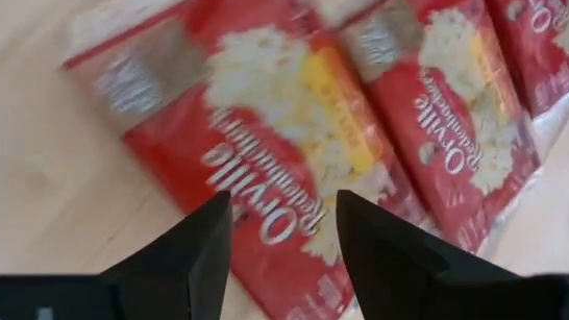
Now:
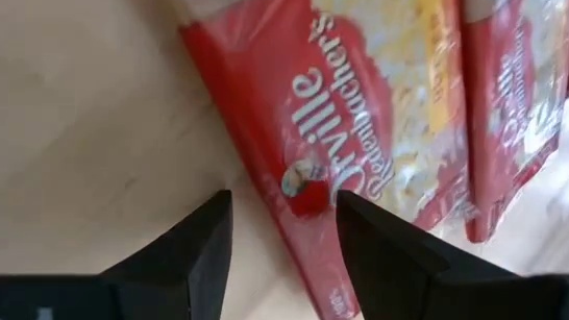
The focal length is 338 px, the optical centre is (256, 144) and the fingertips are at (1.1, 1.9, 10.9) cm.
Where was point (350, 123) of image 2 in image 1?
[266, 176]
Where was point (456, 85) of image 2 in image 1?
[373, 132]
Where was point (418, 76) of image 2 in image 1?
[325, 132]
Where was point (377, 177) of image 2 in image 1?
[309, 215]
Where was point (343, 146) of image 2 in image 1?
[264, 194]
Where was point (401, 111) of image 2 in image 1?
[317, 160]
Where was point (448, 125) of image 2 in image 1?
[377, 164]
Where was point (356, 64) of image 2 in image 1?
[259, 134]
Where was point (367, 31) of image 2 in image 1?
[263, 111]
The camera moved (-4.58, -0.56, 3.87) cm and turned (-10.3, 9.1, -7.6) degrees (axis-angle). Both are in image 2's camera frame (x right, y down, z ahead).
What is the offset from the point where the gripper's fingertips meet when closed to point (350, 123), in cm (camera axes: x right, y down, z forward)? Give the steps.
Match in image 1: (266, 176)
Lens distortion: small
With the camera's turn undone = (266, 176) rotated by (10.3, -9.1, 7.6) degrees = (212, 113)
Shift in x = 212 − 350 = -138 px
Pixels from centre = 212 − 256 = -44 px
Depth = (focal length × move right − pixels from centre × move ahead) / shift = (338 × (-4.58) − (-44) × 3.87) / (-138) = (-1548.04 − (-170.28)) / (-138) = -1377.76 / (-138) = 10.0 cm
Right of the camera = (x − centre x) × depth / focal length = (350 − 256) × 10.0 / 338 = 2.8 cm
Down from the camera = (y − centre y) × depth / focal length = (123 − 144) × 10.0 / 338 = -0.6 cm
From the fingertips = (right, down, depth) − fingertips = (2.8, -0.6, 10.0) − (1.1, 1.9, 10.9) = (1.7, -2.5, -0.9) cm
Is that point where the fingertips would close? no
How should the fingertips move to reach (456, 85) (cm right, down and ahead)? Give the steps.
Match in image 1: (373, 132)
Lens distortion: small
With the camera's turn undone = (373, 132) rotated by (10.3, -9.1, 7.6) degrees = (322, 84)
Shift in x = 322 − 456 = -134 px
Pixels from centre = 322 − 256 = 66 px
Depth = (focal length × move right − pixels from centre × move ahead) / shift = (338 × (-4.58) − 66 × 3.87) / (-134) = (-1548.04 − 255.42) / (-134) = -1803.46 / (-134) = 13.5 cm
Right of the camera = (x − centre x) × depth / focal length = (456 − 256) × 13.5 / 338 = 8.0 cm
Down from the camera = (y − centre y) × depth / focal length = (85 − 144) × 13.5 / 338 = -2.4 cm
From the fingertips = (right, down, depth) − fingertips = (8.0, -2.4, 13.5) − (1.1, 1.9, 10.9) = (6.9, -4.3, 2.6) cm
Is that point where the fingertips would close? no
